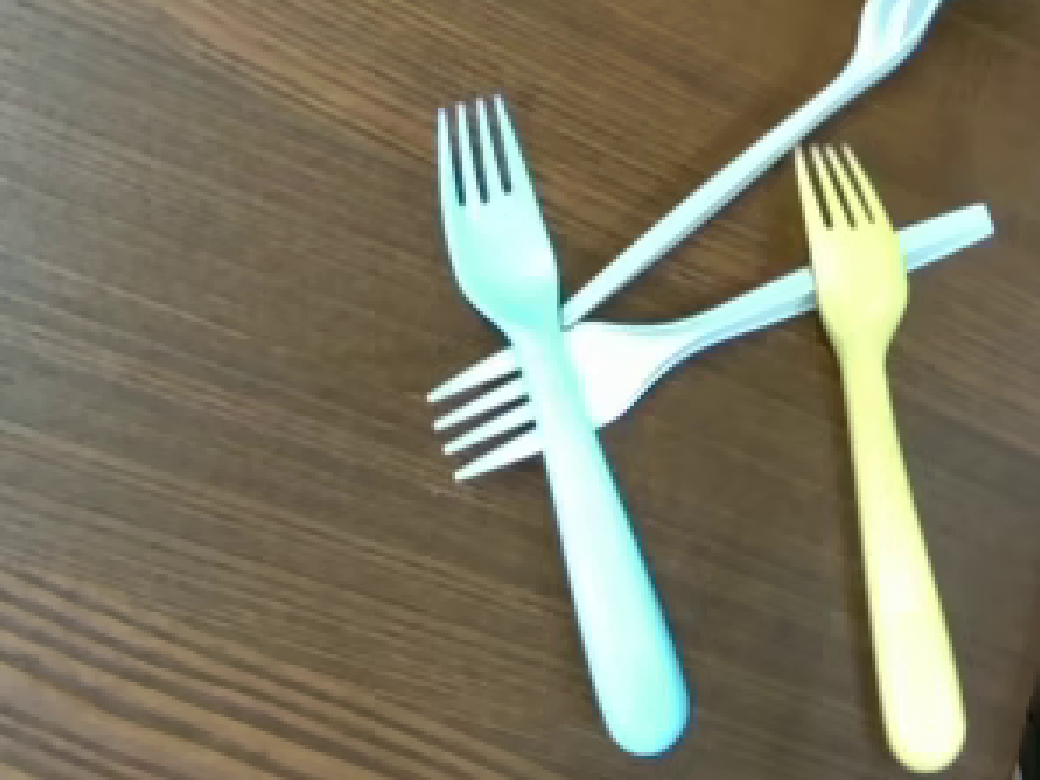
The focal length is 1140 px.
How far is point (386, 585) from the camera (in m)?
0.26
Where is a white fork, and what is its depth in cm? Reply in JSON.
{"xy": [621, 355], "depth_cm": 27.3}
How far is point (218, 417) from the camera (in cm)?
25.8
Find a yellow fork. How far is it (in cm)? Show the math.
Position in the image: (849, 225)
Edges: (839, 150), (937, 768)
Size in pixels = √((937 - 839)² + (768 - 150)²) = 626 px
Actual size ≈ 15.7 cm
Depth = focal length · actual size / size in pixels = 1140 · 15.7 / 626 = 28.6 cm
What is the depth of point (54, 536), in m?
0.25
